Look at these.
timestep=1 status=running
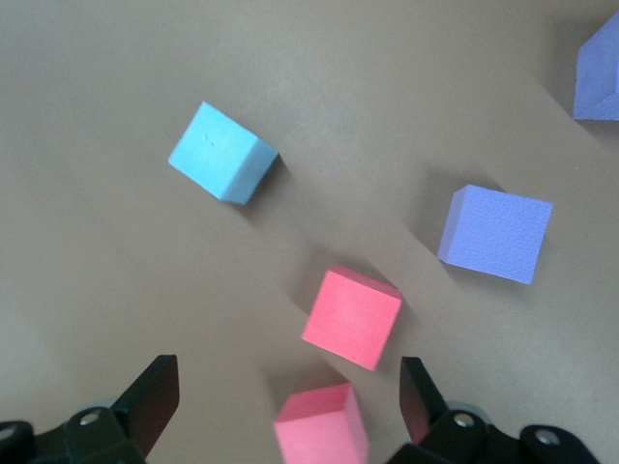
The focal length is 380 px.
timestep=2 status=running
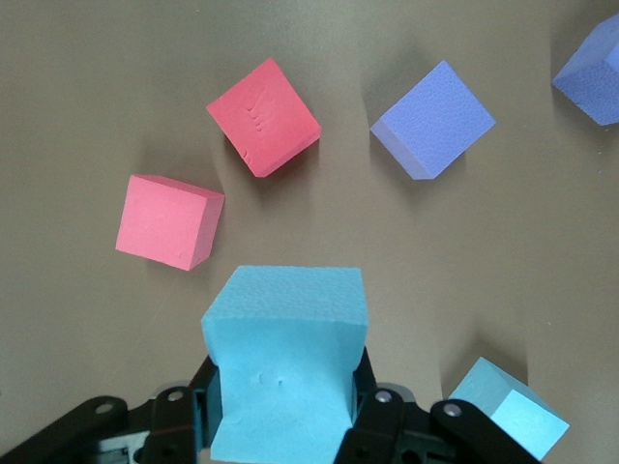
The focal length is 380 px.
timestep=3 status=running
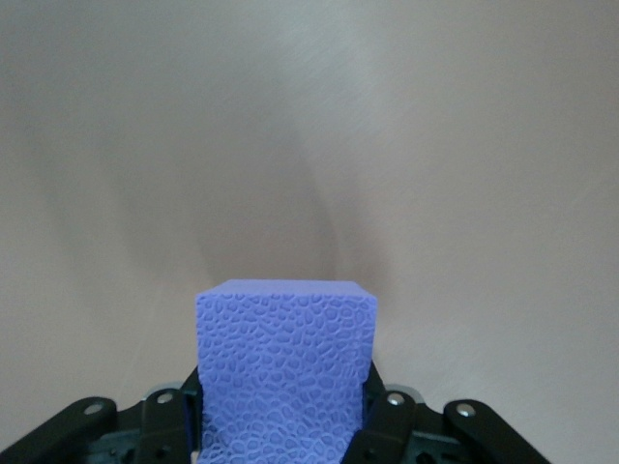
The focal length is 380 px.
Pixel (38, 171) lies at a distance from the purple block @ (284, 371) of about 21.1 cm.
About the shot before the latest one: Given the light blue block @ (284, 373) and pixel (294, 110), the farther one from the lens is pixel (294, 110).
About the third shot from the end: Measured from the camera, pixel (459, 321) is 33.2 cm away.
